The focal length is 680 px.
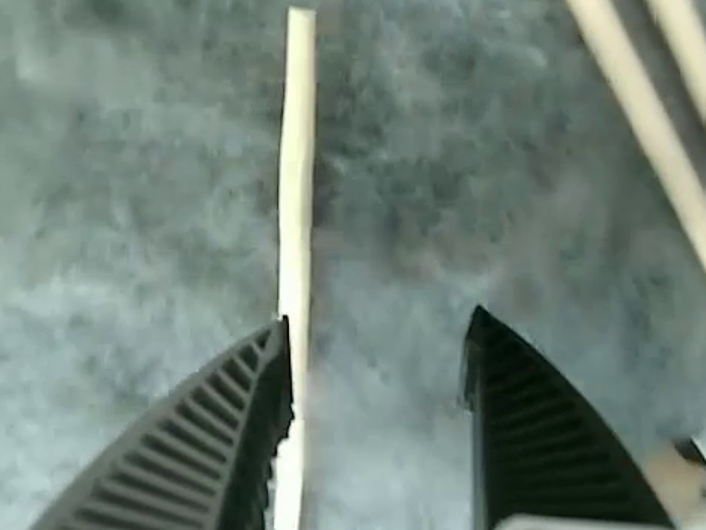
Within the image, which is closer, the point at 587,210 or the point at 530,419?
the point at 530,419

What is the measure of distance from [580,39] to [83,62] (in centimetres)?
8.5

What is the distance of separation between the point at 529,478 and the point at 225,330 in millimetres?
72

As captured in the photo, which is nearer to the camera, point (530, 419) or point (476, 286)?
point (530, 419)

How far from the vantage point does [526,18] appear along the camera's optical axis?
11.4 centimetres

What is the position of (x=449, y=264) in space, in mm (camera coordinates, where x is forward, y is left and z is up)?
(134, -19, 0)

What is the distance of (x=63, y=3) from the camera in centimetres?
11.3

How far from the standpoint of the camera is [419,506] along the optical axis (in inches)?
6.28

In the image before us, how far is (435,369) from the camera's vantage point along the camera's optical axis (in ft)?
0.47

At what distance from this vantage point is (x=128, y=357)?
0.14 metres

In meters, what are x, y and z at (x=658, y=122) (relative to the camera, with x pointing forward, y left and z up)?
(0.120, -0.054, 0.025)

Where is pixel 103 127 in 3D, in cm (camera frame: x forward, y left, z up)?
(12.2, 4.4, 2.5)

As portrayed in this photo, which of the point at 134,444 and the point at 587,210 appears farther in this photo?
the point at 587,210

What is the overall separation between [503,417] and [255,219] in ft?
0.20

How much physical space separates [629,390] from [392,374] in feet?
0.17

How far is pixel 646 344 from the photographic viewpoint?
0.14 m

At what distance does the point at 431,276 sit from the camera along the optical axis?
135mm

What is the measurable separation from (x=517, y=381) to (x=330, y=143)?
5.3 centimetres

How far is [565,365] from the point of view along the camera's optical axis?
0.14 metres

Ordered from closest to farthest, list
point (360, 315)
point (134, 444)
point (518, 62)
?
1. point (134, 444)
2. point (518, 62)
3. point (360, 315)

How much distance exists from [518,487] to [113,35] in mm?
95

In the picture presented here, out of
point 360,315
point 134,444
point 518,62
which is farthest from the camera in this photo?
point 360,315

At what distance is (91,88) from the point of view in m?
0.12
